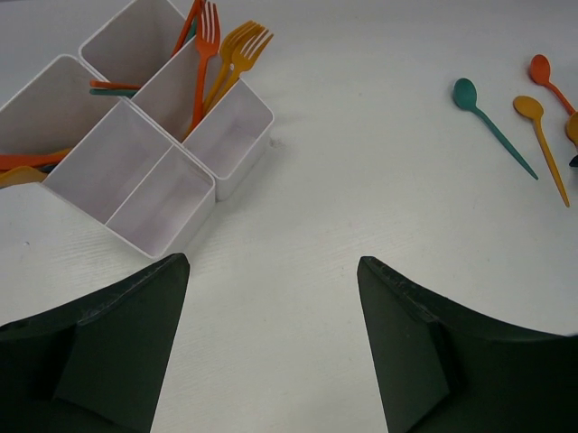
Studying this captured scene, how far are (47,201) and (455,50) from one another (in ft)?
1.89

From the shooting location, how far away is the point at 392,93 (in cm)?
48.0

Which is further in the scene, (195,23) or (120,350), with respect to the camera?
(195,23)

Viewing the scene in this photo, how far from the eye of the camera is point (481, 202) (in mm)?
459

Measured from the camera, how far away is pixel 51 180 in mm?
271

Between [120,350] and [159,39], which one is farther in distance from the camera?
[159,39]

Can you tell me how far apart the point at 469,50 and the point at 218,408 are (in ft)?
1.92

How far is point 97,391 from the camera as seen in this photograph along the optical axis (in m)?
0.08

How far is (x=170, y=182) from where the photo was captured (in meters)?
0.36

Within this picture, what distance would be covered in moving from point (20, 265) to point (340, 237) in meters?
0.34

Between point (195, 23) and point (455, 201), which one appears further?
point (455, 201)

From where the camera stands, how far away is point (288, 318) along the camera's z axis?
15.02 inches

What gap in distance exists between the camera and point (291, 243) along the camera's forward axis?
404mm

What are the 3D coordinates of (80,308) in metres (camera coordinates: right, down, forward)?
(-0.051, 0.022, 0.087)

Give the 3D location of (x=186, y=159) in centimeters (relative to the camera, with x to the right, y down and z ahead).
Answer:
(-9.1, -5.8, 32.5)

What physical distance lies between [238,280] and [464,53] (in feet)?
1.54

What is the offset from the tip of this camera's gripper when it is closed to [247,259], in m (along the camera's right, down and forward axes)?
(-0.036, 0.024, 0.241)

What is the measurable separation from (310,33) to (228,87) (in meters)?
0.21

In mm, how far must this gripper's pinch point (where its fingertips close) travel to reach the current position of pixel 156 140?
233

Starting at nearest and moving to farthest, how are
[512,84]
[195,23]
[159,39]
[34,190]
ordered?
[195,23]
[159,39]
[34,190]
[512,84]

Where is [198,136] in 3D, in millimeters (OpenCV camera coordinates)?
(-84, -82, 339)

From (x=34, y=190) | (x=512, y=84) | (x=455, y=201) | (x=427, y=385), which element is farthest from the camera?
(x=512, y=84)

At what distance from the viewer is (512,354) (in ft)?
0.16

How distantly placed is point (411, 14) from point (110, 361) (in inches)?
23.70

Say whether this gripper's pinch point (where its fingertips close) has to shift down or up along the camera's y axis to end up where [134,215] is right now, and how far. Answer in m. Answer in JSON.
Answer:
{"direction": "up", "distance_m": 0.023}

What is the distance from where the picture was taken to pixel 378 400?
37.5 centimetres

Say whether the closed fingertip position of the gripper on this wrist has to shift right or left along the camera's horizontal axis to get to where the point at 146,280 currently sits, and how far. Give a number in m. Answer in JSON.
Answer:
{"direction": "left", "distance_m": 0.038}
